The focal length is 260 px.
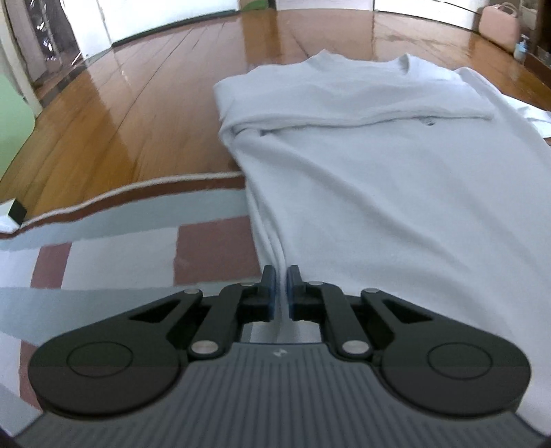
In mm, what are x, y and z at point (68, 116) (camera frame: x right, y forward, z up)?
(-483, 409, 237)

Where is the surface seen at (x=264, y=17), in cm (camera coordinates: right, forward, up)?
(-5.2, 68.5, 68.8)

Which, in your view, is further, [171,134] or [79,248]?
[171,134]

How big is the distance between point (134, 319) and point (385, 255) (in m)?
0.14

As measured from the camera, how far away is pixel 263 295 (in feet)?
0.34

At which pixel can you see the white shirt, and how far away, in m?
[378, 179], 0.189 m

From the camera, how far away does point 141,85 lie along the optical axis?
1.355ft

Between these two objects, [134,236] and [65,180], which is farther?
[65,180]

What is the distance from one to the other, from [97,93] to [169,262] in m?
0.56

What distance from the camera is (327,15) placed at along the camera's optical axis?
68.0 cm

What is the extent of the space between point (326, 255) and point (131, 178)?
0.723ft

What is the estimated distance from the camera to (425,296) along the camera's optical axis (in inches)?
5.43

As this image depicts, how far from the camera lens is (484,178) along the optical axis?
18.8 cm

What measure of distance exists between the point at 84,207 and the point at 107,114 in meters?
0.24

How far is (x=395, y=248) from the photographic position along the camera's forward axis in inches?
6.12

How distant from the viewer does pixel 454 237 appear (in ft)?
0.51

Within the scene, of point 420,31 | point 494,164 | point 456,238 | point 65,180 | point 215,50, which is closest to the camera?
point 456,238

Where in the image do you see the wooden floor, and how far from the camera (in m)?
[137, 103], 0.361 m

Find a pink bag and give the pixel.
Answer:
(499, 27)

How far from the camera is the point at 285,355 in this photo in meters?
0.06
